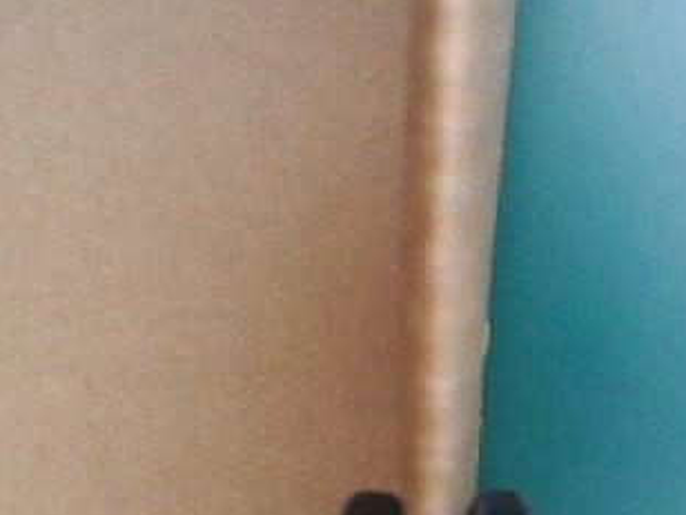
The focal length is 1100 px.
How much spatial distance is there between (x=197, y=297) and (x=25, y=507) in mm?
53

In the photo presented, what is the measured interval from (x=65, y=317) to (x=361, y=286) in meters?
0.051

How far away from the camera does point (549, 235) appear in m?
0.187

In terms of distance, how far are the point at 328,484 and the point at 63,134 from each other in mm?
72

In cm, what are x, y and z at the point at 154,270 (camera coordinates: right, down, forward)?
(-3.1, 0.2, 18.4)

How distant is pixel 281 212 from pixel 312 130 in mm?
14

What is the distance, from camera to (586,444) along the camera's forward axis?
191 millimetres

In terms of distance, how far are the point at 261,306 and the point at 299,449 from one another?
26 mm

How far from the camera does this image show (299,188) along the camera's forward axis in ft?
0.575

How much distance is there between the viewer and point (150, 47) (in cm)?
17.4

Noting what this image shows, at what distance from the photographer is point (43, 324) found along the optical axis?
19.1 cm

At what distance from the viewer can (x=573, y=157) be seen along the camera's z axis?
0.184m

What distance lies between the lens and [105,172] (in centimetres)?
18.1

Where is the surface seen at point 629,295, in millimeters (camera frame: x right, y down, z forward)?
(49, 6, 186)

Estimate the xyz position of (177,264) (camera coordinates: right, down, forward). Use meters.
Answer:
(-0.027, 0.001, 0.183)

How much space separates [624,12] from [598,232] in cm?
3.7

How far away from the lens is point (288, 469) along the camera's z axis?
0.189m

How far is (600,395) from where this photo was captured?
0.189 m
